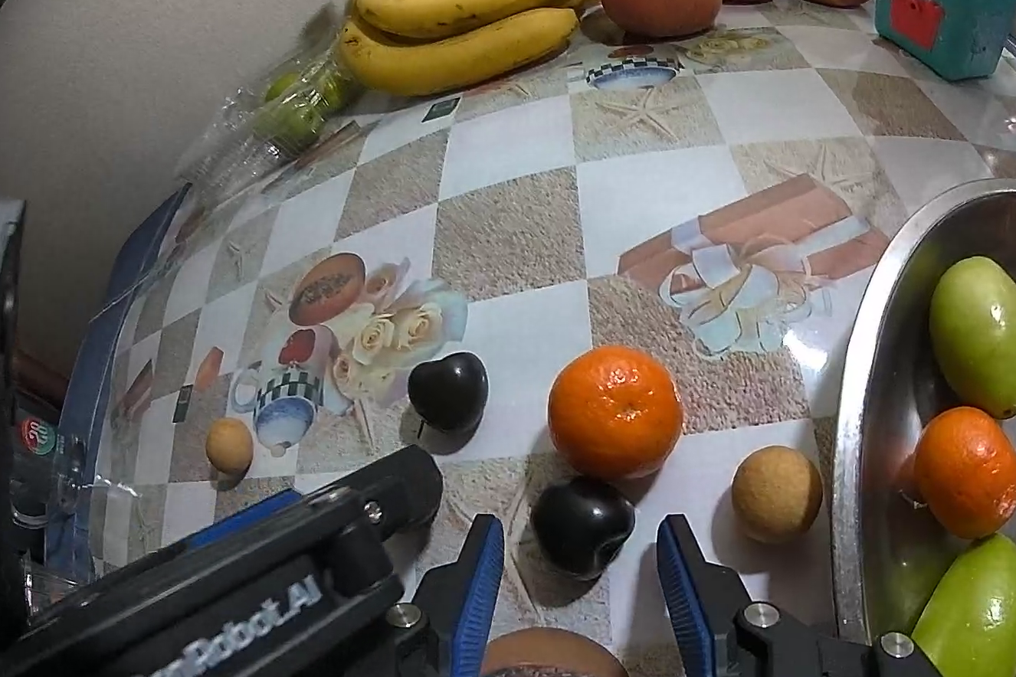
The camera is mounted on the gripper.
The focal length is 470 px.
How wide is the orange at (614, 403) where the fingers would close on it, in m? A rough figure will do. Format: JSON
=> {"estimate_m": 0.04}
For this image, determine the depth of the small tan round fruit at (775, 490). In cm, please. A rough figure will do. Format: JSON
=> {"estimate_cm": 11}
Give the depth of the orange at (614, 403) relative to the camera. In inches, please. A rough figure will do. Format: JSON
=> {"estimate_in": 5}
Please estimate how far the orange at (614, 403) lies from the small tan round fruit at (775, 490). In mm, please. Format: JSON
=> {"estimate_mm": 46}
